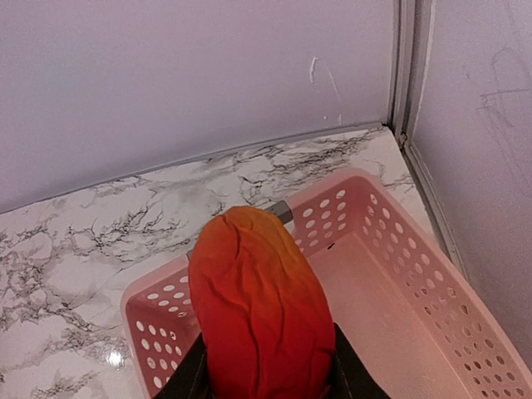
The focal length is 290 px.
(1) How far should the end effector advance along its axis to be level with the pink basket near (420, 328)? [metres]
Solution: ~0.066 metres
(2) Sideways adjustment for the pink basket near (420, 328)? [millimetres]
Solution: right by 133 millimetres
